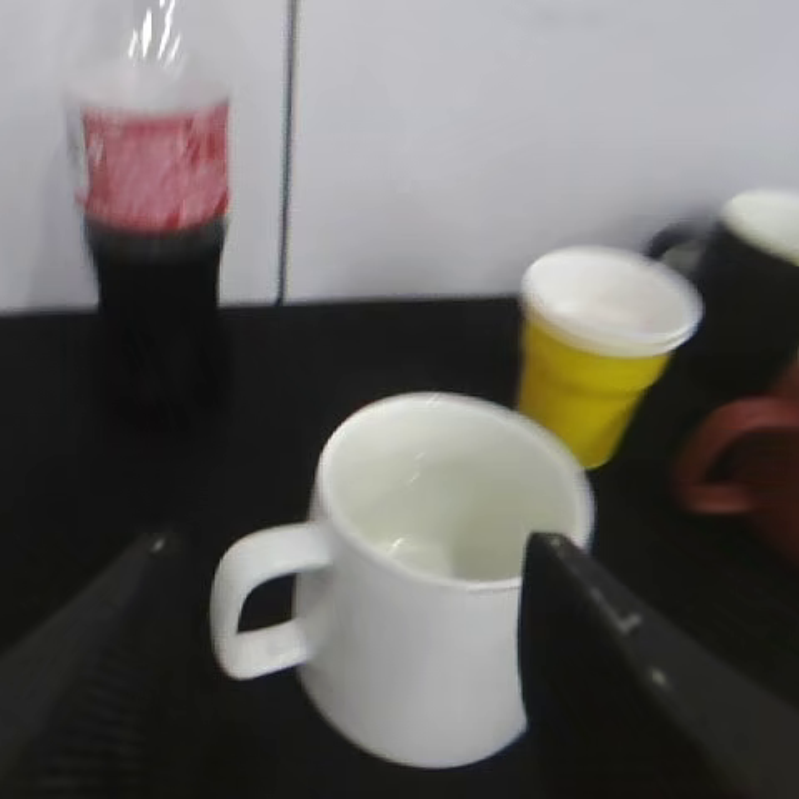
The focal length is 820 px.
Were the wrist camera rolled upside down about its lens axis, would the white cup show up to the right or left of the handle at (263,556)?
left
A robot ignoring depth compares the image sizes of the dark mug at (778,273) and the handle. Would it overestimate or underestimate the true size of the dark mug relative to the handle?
underestimate
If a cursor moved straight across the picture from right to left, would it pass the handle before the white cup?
no
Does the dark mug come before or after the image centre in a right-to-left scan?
before
